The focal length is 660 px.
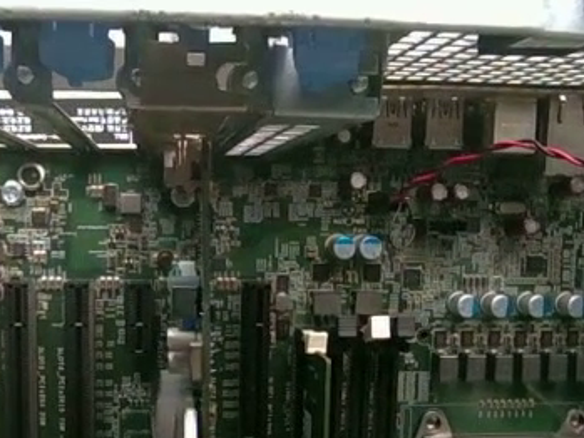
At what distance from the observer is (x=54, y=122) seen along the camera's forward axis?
14.0 cm

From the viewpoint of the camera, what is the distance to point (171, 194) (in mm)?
226

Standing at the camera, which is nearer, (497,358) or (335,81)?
(335,81)

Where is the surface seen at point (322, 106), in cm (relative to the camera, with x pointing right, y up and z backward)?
(0.5, 2.1, -12.7)

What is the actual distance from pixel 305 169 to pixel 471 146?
57mm

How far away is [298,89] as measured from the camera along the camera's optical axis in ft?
0.41

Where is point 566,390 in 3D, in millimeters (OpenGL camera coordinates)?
(102, -65, -259)

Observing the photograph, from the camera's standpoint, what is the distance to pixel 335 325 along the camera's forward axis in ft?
0.74

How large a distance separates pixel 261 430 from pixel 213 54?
0.15 metres

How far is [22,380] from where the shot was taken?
214 millimetres

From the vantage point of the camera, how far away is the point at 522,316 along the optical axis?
0.25 meters

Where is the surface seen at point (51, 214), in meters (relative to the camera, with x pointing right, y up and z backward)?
(-0.083, 0.002, -0.219)

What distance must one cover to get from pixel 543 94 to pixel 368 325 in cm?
9.1

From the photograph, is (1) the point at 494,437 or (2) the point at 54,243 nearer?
(2) the point at 54,243

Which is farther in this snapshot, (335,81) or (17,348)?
(17,348)

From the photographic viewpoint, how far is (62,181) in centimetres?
22.0

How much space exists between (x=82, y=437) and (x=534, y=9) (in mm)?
195

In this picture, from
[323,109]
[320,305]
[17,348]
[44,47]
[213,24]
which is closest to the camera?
[213,24]

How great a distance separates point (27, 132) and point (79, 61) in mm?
93

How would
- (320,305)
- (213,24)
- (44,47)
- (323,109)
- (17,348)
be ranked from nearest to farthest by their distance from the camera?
(213,24), (44,47), (323,109), (17,348), (320,305)

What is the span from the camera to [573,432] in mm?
258

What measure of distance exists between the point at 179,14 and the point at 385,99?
152mm

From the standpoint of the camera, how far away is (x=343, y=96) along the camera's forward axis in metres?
0.13
